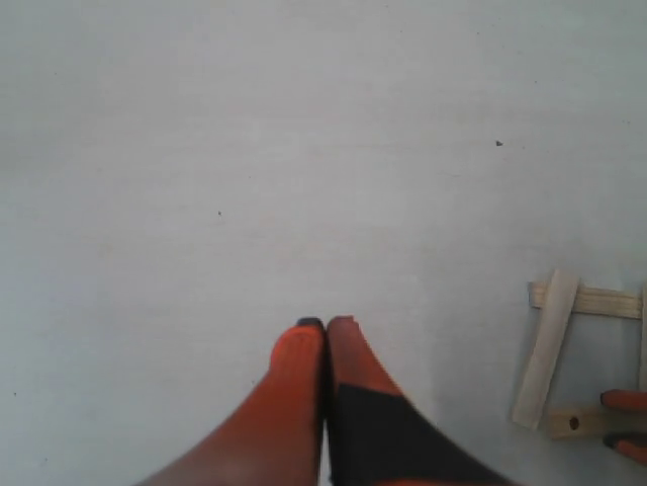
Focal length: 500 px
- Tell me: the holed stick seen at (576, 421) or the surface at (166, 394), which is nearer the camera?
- Of the two, the holed stick seen at (576, 421) and the surface at (166, 394), the one nearest the camera is the surface at (166, 394).
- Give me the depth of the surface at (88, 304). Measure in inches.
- Along the camera's viewing axis, the surface at (88, 304) is 11.7 inches out.
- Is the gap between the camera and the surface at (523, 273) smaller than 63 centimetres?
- Yes.
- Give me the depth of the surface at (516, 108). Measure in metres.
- From where the picture was taken, the surface at (516, 108) is about 0.409 metres away.
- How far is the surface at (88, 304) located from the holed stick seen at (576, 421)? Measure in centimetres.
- The surface at (88, 304) and the holed stick seen at (576, 421) sit about 32.2 centimetres from each other.
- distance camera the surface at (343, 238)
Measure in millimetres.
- The surface at (343, 238) appears at a camera distance of 343 millimetres.
